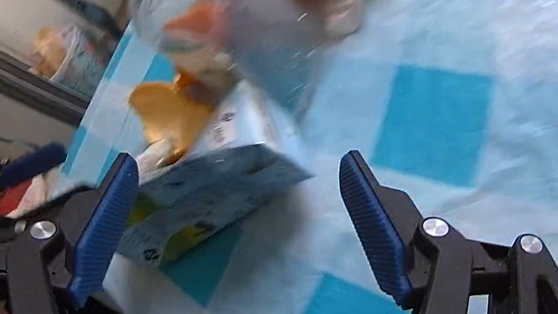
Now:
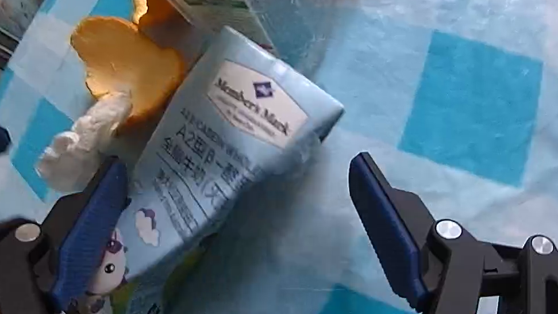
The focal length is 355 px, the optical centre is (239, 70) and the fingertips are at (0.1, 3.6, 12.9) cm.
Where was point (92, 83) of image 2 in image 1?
[148, 133]
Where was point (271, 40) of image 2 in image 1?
[263, 93]
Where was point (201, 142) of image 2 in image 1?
[209, 163]
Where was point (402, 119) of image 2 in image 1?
[370, 140]
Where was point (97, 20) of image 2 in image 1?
[147, 86]
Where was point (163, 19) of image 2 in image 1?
[193, 82]
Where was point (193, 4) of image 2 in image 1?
[206, 73]
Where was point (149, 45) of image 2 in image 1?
[187, 102]
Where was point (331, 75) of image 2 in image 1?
[316, 112]
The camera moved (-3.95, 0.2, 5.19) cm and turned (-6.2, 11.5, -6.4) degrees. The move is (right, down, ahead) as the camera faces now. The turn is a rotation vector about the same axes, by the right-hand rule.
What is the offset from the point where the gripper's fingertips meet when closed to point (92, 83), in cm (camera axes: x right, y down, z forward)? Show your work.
In image 1: (148, 133)
Lens distortion: too large to triangulate
Depth by eye ≈ 20.3 cm
Right of the camera ≈ -9.0 cm
Down from the camera ≈ 0.8 cm
From the fingertips = (right, down, depth) - fingertips = (-9.0, 0.8, 20.3) - (0.1, 3.6, 12.9) = (-9.1, -2.8, 7.4) cm
Between the fingers? no
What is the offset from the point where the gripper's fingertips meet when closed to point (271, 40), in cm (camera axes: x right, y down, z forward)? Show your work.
In image 1: (263, 93)
Lens distortion: small
Corrected for the turn = (263, 93) rotated by (6.2, -11.5, 6.4) degrees = (191, 53)
Disparity in x = 191 - 271 = -80 px
Pixels from centre = 191 - 239 = -48 px
Depth = (focal length * move right - pixels from centre * move ahead) / disparity = (355 * (-3.95) - (-48) * 5.19) / (-80) = (-1402.25 - (-249.12)) / (-80) = -1153.13 / (-80) = 14.4 cm
Right of the camera = (x - centre x) * depth / focal length = (271 - 239) * 14.4 / 355 = 1.3 cm
Down from the camera = (y - centre y) * depth / focal length = (40 - 70) * 14.4 / 355 = -1.2 cm
From the fingertips = (right, down, depth) - fingertips = (1.3, -1.2, 14.4) - (0.1, 3.6, 12.9) = (1.2, -4.8, 1.5) cm
Between the fingers? no
